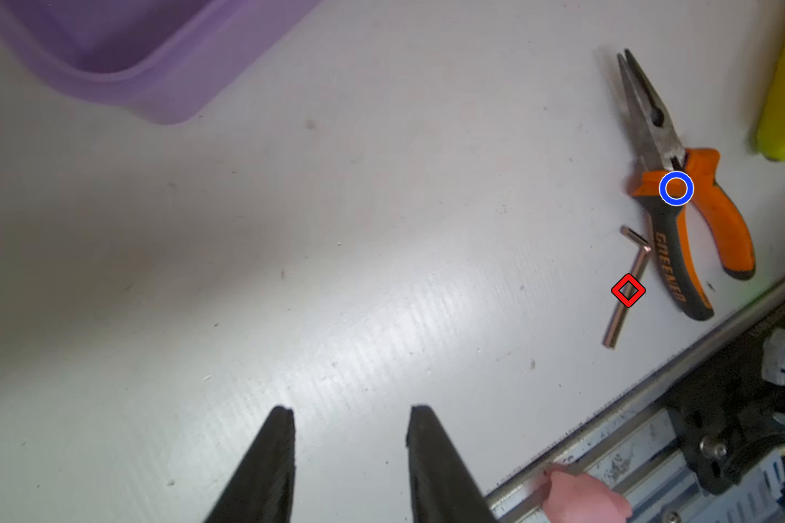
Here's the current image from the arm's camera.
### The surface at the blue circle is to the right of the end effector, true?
Yep

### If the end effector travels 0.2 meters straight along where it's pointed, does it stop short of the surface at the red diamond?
Nope

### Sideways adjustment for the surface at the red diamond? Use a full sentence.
Measured sideways from the fingers, the position of the surface at the red diamond is 0.176 meters right.

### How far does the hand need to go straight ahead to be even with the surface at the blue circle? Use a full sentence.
The approach-axis offset between the TCP and the surface at the blue circle is 0.137 meters.

